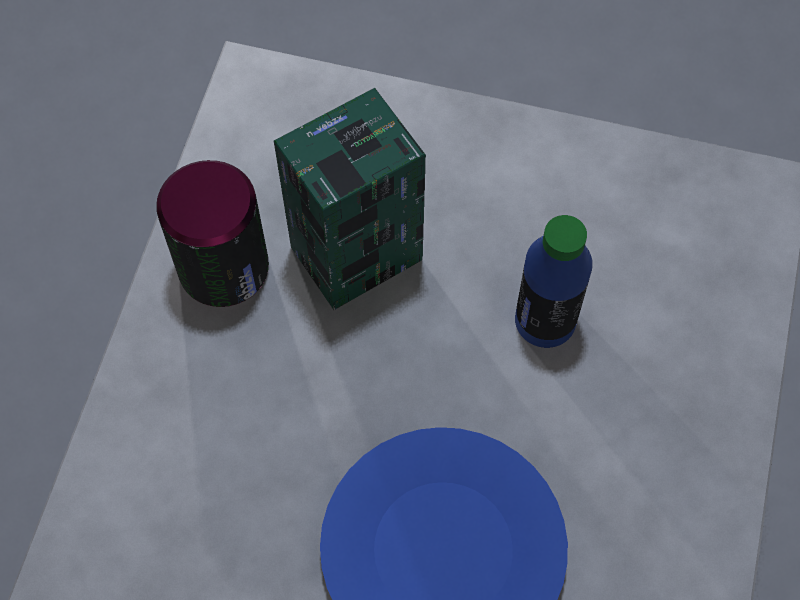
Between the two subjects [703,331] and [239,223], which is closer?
[239,223]

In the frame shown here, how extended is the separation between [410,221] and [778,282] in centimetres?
30.9

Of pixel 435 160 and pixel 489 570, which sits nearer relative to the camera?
pixel 489 570

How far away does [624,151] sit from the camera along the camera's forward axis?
1.11 metres

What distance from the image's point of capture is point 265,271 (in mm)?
1041

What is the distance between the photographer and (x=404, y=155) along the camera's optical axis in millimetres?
915

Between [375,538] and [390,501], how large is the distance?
30mm

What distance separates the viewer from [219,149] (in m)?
1.11

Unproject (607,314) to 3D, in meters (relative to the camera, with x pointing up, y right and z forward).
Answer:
(-0.012, 0.166, 1.039)

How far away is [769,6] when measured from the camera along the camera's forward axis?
2.02 meters

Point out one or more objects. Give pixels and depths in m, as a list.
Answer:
- box [353, 196]: 0.904 m

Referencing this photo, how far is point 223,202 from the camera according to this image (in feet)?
3.14

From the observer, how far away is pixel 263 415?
3.285 ft

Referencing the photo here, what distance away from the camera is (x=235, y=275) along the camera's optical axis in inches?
39.25

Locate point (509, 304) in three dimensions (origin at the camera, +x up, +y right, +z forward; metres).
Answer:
(-0.004, 0.088, 1.043)

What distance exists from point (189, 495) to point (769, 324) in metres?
0.47

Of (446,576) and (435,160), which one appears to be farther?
(435,160)

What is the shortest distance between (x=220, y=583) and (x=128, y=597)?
0.07m
